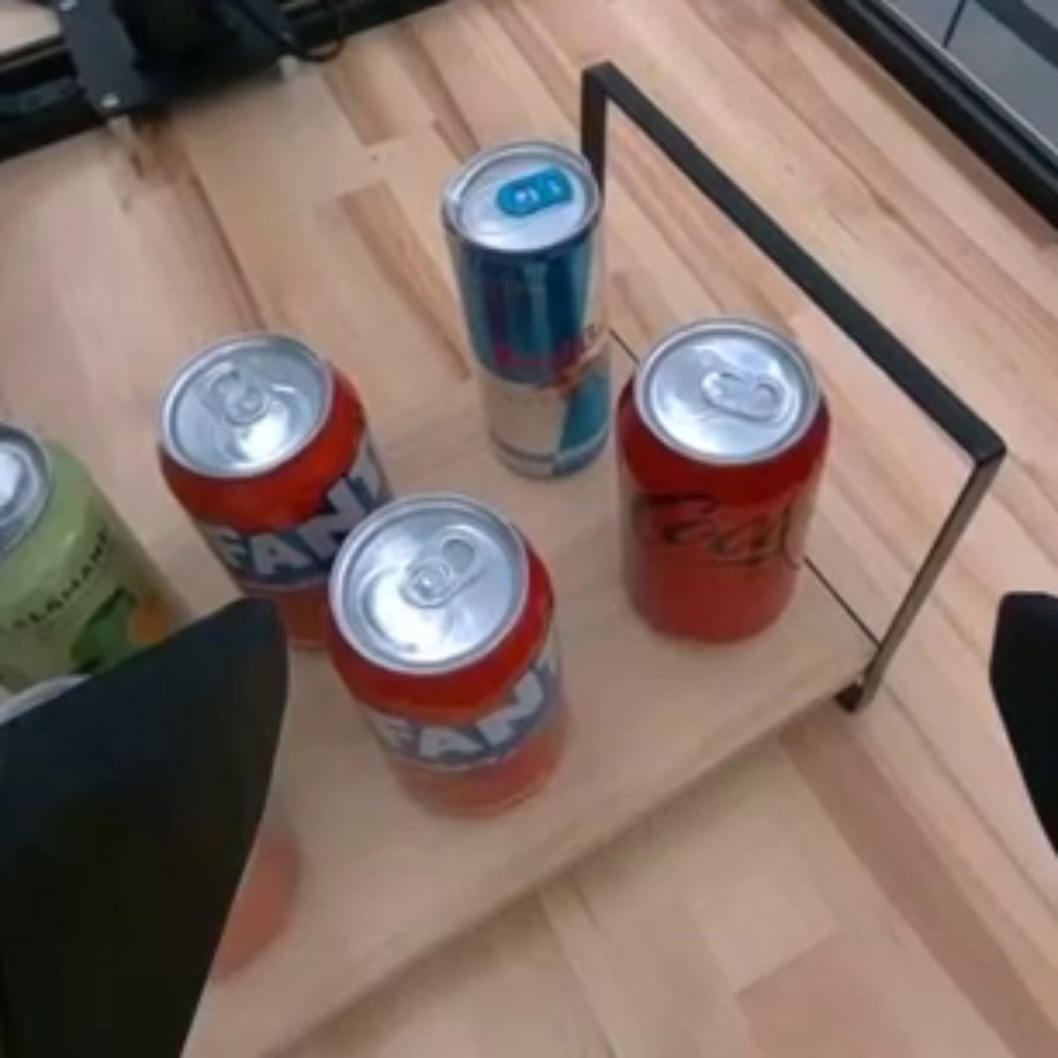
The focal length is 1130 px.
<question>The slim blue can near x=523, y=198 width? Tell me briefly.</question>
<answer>Width-wise, the slim blue can near x=523, y=198 comes in at 47 millimetres.</answer>
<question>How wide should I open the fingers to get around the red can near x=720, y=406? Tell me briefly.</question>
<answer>The physical width of the red can near x=720, y=406 comes out to 58 millimetres.</answer>
